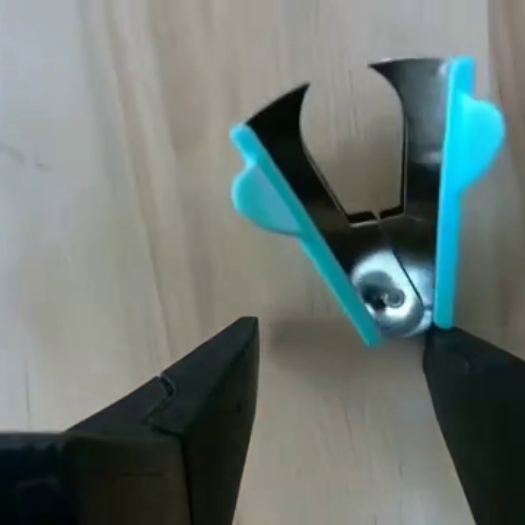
**Give me the in-plane correction for aiming the gripper at the blue staple remover at column 416, row 241.
A. 1.1 cm to the right and 3.0 cm up B. 1.1 cm to the right and 3.0 cm down**
A. 1.1 cm to the right and 3.0 cm up

